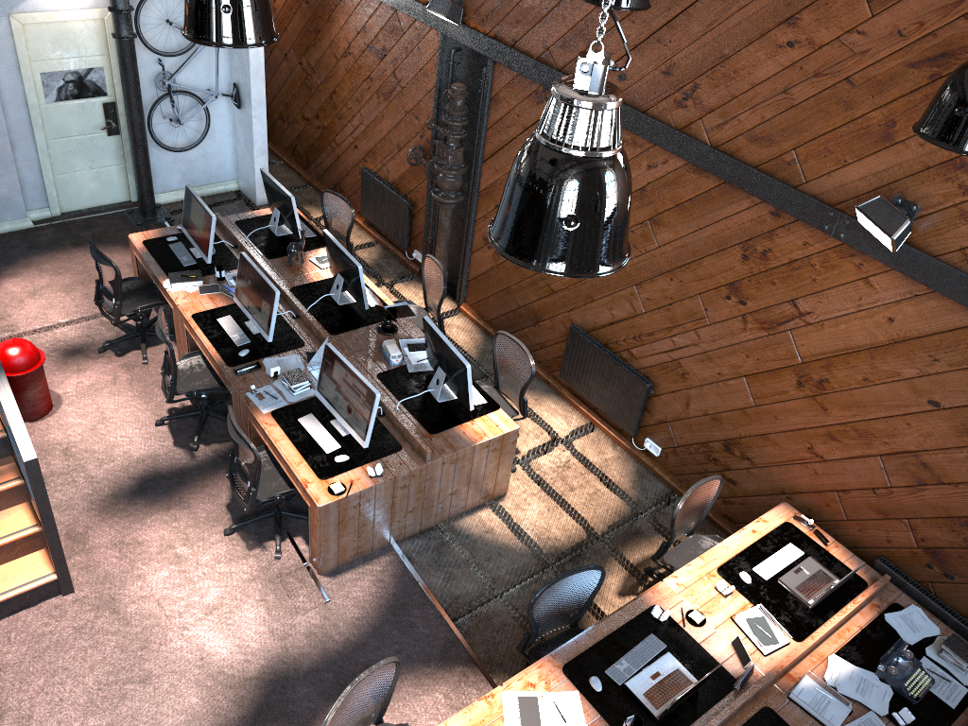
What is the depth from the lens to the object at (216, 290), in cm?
756.2
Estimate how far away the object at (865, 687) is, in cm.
503.3
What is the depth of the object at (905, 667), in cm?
510.3
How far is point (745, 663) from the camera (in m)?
5.00
